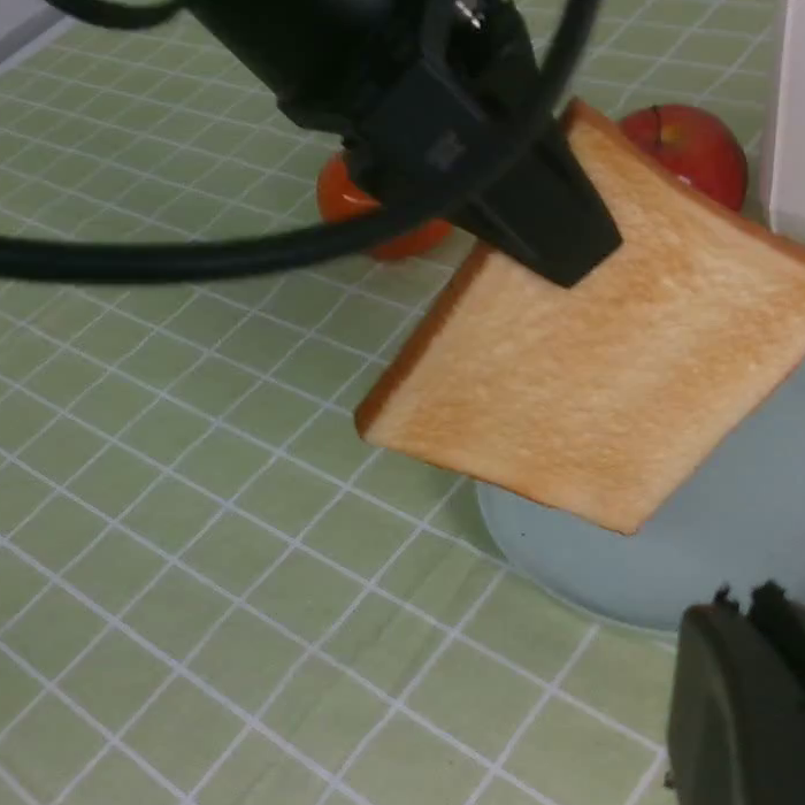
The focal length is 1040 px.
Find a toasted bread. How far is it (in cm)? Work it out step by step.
Location: (561, 391)
Endpoints: (513, 490), (714, 203)
Apparent span = sqrt((714 - 513)^2 + (490 - 203)^2) = 350 px
Real span: about 10.8 cm
Depth = focal length * real span / apparent span = 1040 * 10.8 / 350 = 32.1 cm
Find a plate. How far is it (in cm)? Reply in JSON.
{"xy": [802, 510], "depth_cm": 43.4}
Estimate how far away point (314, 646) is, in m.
0.458
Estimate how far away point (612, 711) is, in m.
0.400
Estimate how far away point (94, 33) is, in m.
1.021
